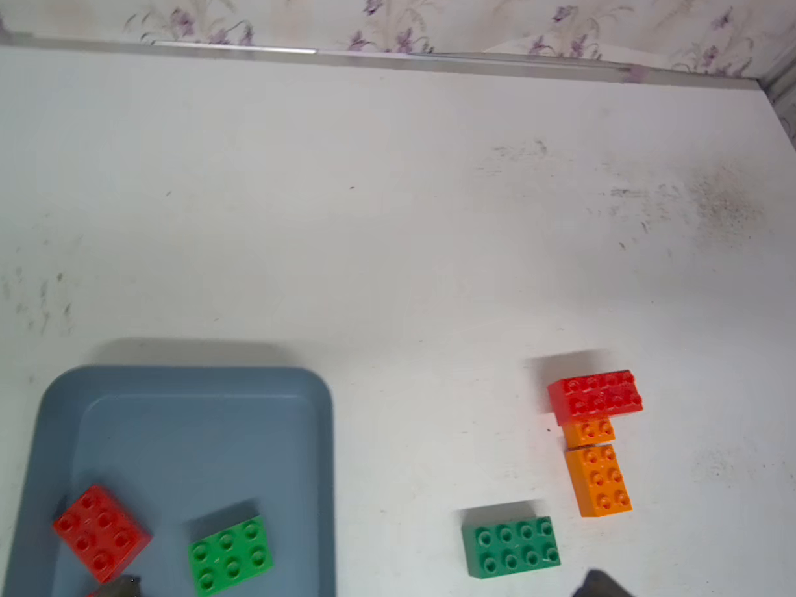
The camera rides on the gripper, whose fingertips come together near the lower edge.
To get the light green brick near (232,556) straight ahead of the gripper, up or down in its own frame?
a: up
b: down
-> b
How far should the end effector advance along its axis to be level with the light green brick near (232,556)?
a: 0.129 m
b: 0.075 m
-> a
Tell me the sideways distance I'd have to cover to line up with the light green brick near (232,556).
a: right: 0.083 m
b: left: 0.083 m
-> b
